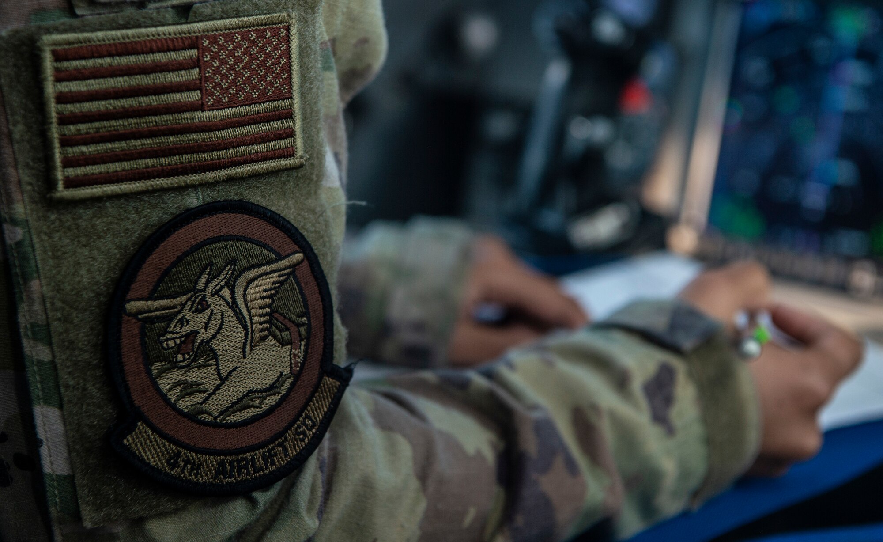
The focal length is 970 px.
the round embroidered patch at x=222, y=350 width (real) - 8.7 cm
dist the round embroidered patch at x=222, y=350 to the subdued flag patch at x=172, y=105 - 8.8 cm
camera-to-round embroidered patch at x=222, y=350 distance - 35.0 cm
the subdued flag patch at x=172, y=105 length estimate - 8.5 cm
